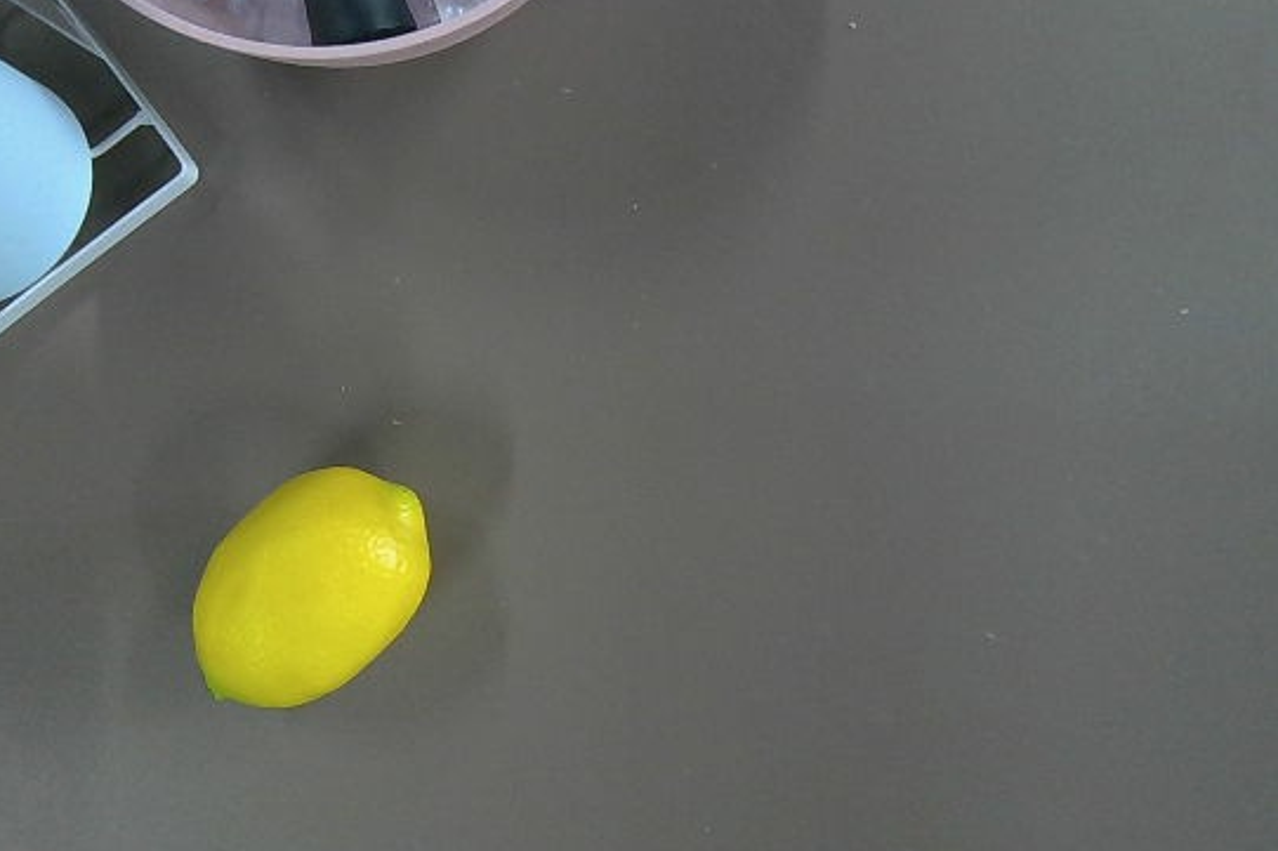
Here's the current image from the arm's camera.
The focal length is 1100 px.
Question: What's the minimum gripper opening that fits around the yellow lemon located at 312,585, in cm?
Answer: 6.3 centimeters.

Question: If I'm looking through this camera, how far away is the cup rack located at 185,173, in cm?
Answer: 39.2 centimeters.

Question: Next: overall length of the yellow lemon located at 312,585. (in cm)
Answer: 8.8 centimeters.

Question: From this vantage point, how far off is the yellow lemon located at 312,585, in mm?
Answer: 342 millimeters.

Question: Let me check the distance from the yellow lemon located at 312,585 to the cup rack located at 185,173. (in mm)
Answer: 155 millimeters.

